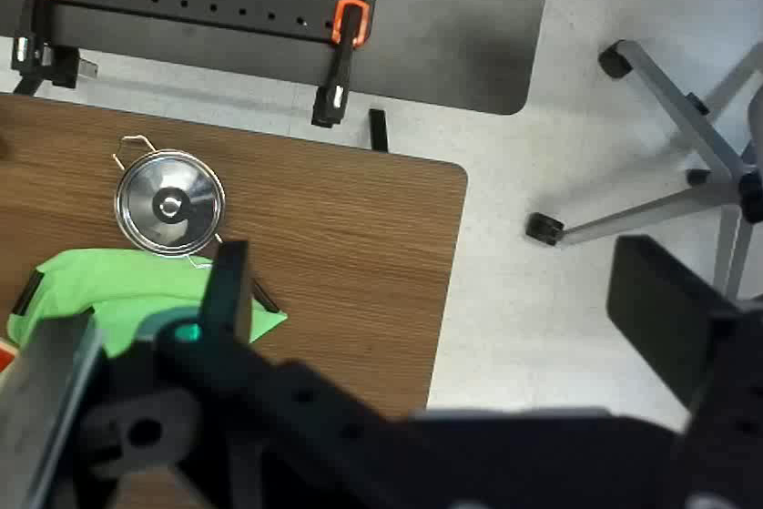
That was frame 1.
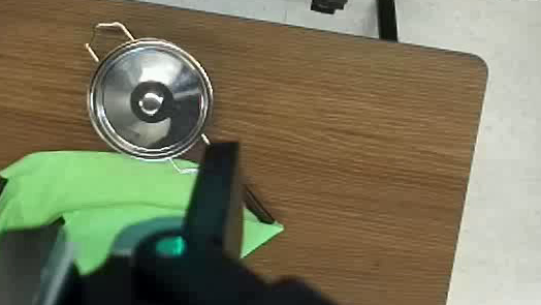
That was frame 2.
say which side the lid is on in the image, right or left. left
